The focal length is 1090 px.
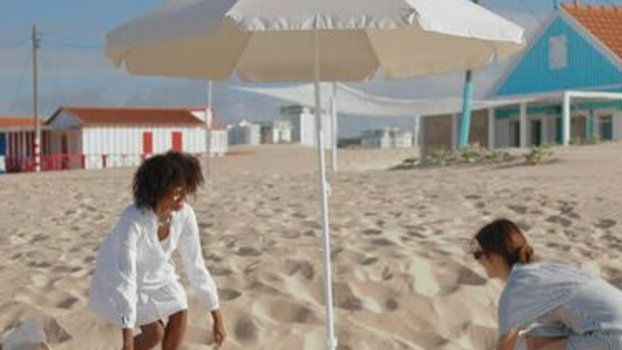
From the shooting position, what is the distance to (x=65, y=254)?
8536 millimetres

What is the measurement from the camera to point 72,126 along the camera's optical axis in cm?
4367

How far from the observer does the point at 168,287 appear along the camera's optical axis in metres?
5.36

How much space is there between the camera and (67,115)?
145 feet

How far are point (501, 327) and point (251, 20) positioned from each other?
1.77 metres

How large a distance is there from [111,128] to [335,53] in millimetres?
36976

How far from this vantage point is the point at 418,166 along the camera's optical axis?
19.9 m

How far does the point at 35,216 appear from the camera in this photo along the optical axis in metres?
11.2

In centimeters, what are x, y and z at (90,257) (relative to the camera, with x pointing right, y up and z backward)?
(-169, -64, -839)

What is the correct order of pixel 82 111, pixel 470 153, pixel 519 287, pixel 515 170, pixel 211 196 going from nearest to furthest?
pixel 519 287
pixel 211 196
pixel 515 170
pixel 470 153
pixel 82 111

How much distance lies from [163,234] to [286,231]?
3543 millimetres

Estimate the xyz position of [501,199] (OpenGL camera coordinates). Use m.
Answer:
(1.84, -0.24, -10.42)

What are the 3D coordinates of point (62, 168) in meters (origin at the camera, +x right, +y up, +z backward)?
(-9.76, 0.25, -43.14)

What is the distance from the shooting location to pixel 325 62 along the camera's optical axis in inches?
269

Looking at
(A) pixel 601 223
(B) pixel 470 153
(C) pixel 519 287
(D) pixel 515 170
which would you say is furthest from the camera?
(B) pixel 470 153

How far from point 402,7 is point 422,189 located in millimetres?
7113

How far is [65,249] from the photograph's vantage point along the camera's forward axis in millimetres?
8758

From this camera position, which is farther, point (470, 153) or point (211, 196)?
point (470, 153)

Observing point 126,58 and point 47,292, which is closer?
point 126,58

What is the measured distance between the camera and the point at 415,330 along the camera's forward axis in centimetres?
673

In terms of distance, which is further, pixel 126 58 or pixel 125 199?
pixel 125 199

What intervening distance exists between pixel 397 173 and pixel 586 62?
44.0ft

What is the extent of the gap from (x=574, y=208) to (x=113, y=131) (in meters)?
34.8
